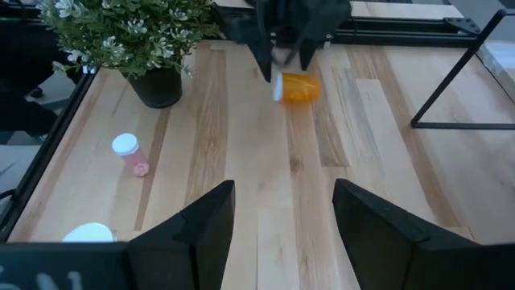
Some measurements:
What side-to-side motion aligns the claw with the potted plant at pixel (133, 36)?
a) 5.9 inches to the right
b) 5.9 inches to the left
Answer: b
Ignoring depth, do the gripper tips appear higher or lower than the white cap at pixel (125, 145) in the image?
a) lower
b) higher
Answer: a
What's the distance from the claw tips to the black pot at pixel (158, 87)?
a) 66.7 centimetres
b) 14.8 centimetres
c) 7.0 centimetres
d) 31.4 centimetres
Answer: d
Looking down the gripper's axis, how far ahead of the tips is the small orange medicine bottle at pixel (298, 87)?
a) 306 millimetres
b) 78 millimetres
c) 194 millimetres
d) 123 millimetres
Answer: a
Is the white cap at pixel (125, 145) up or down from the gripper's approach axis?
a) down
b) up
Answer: a
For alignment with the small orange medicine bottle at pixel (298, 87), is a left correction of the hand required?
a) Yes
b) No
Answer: b
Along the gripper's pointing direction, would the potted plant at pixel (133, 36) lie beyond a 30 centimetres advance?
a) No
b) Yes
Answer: a
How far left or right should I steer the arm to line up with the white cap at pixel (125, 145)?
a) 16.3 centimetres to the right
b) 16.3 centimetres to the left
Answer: b
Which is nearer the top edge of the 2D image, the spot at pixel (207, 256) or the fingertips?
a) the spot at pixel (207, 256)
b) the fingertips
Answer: b
